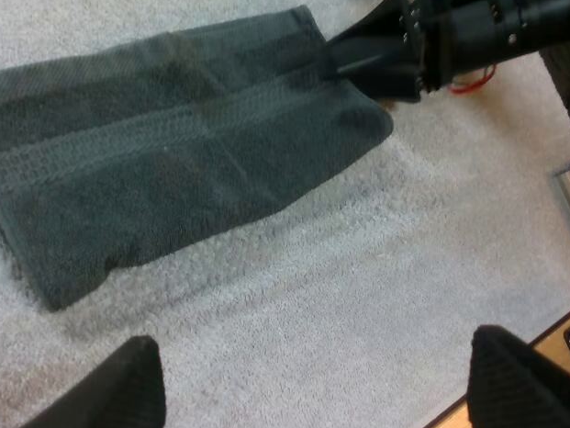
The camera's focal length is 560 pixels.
Prompt: What's the distance between point (261, 295) and the towel at (173, 179)? A rough figure will do.
Response: 0.10 meters

Prompt: camera to the towel at (173, 179) distance pls
A rough figure will do.
Response: 0.37 meters

Prompt: Estimate the camera's range to point (304, 290). A rough figure will do.
Response: 0.40 meters

Prompt: So which is further, point (261, 295) or point (495, 219)?
Response: point (495, 219)

